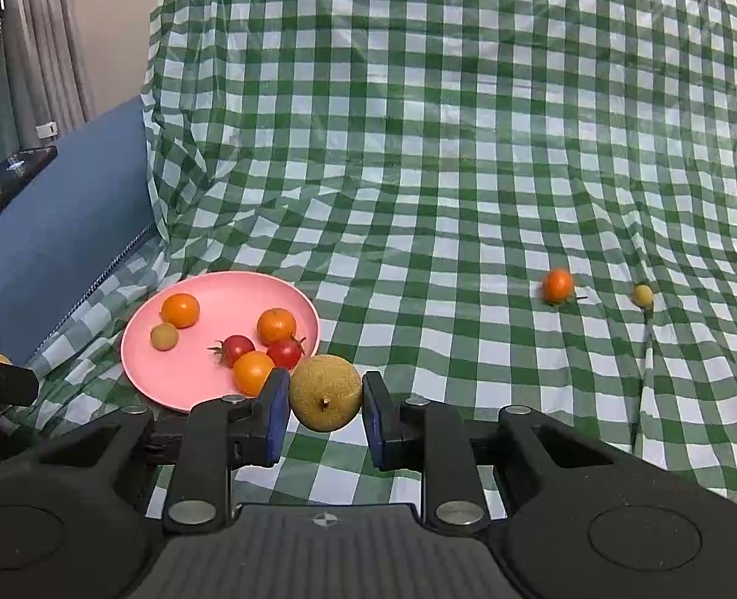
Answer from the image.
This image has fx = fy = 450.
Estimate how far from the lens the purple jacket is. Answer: I don't see the purple jacket anywhere in the frame.
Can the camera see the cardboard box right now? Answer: no
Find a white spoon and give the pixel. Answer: This image doesn't seem to have a white spoon in it.
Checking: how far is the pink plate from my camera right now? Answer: 48.8 centimeters
